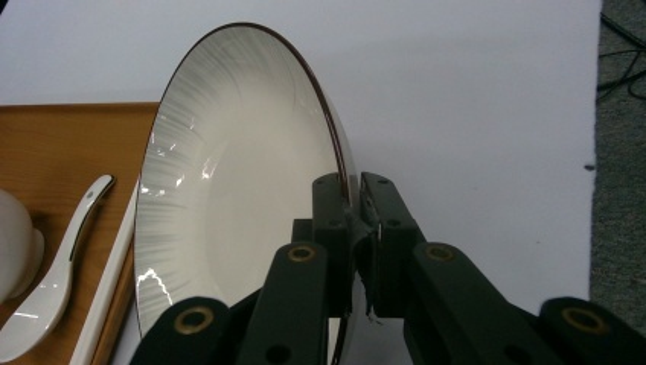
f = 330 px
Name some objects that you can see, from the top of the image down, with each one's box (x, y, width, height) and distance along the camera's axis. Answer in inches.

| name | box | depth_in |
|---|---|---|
| brown wooden tray | [0, 103, 157, 260] | 12.8 |
| white spoon | [0, 175, 114, 187] | 8.9 |
| white chopstick | [70, 181, 69, 184] | 8.5 |

